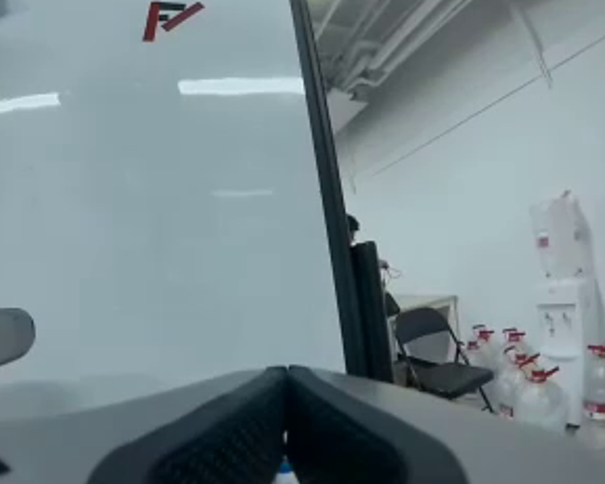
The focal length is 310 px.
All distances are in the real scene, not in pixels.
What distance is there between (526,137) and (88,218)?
249.9cm

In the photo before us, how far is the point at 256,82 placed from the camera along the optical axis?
28.1 cm

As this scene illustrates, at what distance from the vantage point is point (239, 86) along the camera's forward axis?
275mm

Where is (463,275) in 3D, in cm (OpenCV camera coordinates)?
(132.5, 29.1, 247.8)

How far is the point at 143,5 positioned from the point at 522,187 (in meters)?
2.420

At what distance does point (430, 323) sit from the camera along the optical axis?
6.958 ft

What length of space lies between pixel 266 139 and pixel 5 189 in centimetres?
23.6

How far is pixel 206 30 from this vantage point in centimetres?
27.3

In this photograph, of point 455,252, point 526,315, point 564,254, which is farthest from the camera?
point 455,252

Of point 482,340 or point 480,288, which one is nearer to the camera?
point 482,340

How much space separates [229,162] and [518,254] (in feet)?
7.827

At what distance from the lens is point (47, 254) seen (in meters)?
0.209

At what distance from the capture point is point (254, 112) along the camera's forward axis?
276 mm

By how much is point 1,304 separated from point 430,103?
315.2 cm

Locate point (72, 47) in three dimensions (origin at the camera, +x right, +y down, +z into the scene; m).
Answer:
(-0.224, -0.186, 0.229)

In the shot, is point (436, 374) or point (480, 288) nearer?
point (436, 374)

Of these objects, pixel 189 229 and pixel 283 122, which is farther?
pixel 283 122

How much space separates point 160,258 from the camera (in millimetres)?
237

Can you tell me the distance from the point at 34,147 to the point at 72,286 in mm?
126

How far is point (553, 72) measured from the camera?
160.9 cm

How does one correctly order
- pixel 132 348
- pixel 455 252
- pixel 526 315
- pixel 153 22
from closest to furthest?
pixel 132 348
pixel 153 22
pixel 526 315
pixel 455 252

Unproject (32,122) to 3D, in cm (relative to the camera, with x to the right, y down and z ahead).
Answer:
(-23.9, -10.1, 21.3)

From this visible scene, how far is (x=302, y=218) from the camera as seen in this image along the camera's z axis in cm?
27.5
